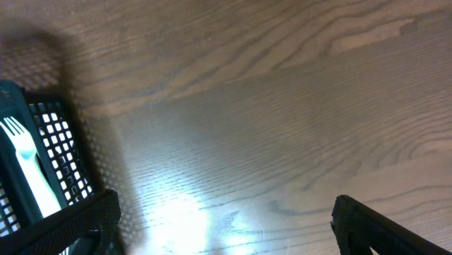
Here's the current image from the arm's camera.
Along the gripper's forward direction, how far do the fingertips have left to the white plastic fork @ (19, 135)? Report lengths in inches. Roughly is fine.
roughly 7 inches
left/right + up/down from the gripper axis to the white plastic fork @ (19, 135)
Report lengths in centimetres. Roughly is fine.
26 centimetres left; 6 centimetres down
